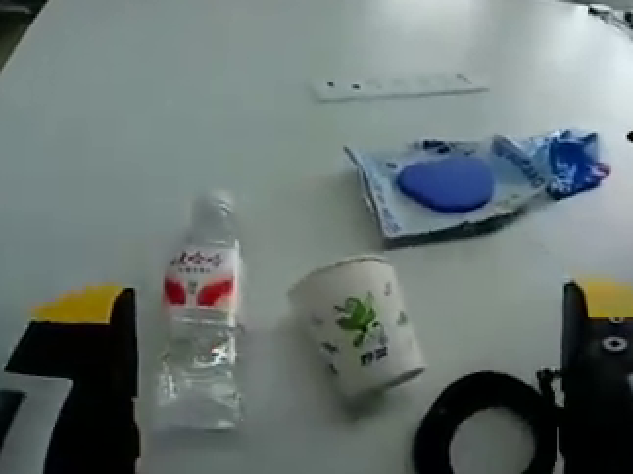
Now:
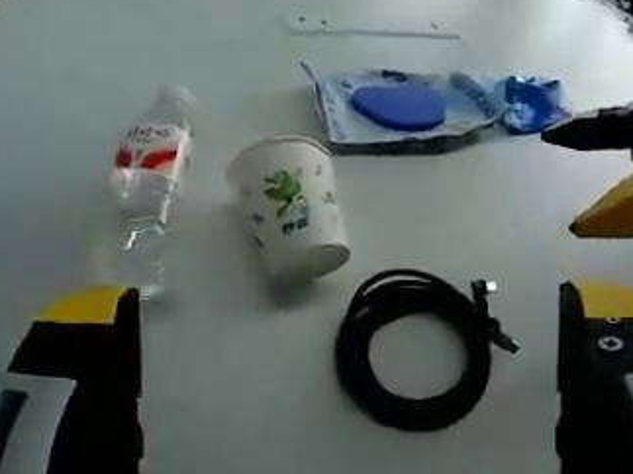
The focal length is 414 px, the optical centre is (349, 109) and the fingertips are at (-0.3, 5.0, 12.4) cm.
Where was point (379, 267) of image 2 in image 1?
[454, 375]
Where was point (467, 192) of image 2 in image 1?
[520, 272]
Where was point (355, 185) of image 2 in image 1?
[414, 281]
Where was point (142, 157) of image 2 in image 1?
[196, 291]
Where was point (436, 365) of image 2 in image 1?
[507, 455]
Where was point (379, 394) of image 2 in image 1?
out of view
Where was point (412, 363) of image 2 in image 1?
[486, 456]
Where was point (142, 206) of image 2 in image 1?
[206, 348]
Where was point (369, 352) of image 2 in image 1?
[445, 452]
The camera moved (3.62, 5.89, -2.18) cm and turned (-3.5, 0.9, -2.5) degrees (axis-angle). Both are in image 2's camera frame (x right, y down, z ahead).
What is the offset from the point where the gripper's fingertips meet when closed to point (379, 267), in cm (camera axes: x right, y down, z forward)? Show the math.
In image 1: (454, 375)
Lens distortion: too large to triangulate
Estimated depth ~ 28.3 cm
Right of the camera ~ 2.2 cm
Down from the camera ~ 11.4 cm
Offset = (right, down, depth) - fingertips = (2.2, 11.4, 28.3) - (-0.3, 5.0, 12.4) = (2.5, 6.4, 15.9) cm
Would the fingertips close on that exact spot? no
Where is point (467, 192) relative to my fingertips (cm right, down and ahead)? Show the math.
In image 1: (520, 272)
Lens distortion: too large to triangulate
Estimated depth ~ 36.6 cm
Right of the camera ~ 10.9 cm
Down from the camera ~ 7.7 cm
Offset = (right, down, depth) - fingertips = (10.9, 7.7, 36.6) - (-0.3, 5.0, 12.4) = (11.2, 2.7, 24.2) cm
Would the fingertips close on that exact spot? no
